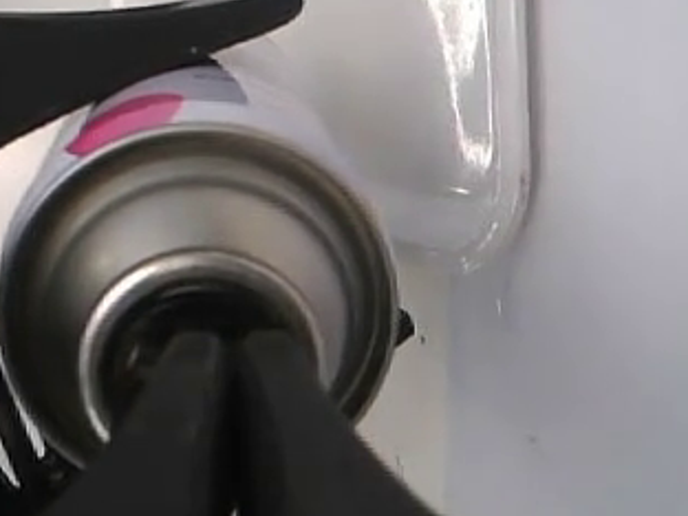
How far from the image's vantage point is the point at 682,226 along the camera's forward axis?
0.706ft

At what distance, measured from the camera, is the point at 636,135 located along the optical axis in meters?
0.219

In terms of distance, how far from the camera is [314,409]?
98 mm

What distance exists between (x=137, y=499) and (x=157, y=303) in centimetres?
5.1

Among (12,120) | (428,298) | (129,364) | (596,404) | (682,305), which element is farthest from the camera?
(428,298)

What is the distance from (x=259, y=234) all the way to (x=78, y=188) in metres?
0.024

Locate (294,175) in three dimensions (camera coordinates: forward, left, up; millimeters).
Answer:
(142, 6, 11)

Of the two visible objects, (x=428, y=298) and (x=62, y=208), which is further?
(x=428, y=298)

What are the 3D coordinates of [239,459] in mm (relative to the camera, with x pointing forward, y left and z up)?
(106, 10, -19)

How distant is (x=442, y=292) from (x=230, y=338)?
0.485 feet

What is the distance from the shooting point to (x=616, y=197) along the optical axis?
226 millimetres

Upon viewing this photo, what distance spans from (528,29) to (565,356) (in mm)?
71

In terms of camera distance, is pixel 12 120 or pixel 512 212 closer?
pixel 12 120

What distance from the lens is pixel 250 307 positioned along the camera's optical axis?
134 millimetres

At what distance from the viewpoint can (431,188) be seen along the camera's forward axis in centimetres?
27.3

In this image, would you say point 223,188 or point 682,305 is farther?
point 682,305

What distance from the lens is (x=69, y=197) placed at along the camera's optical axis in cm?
13.8

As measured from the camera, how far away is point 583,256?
0.778ft

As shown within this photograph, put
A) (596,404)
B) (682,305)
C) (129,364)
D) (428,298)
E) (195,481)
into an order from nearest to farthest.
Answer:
1. (195,481)
2. (129,364)
3. (682,305)
4. (596,404)
5. (428,298)

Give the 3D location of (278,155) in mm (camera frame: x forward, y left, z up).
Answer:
(141, 8, 13)

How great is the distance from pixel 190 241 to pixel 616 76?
0.117 meters

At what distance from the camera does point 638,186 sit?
0.726 feet

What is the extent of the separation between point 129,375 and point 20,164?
446mm
